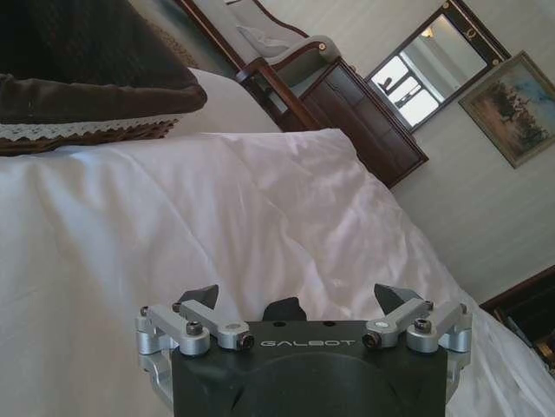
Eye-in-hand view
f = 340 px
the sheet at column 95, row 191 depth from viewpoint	26 centimeters
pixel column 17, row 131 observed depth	26 centimeters
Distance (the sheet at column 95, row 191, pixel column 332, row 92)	296 centimeters
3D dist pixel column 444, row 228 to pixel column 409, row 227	228 centimeters
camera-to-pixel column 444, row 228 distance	340 centimeters
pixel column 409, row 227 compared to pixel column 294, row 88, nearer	Pixel column 409, row 227
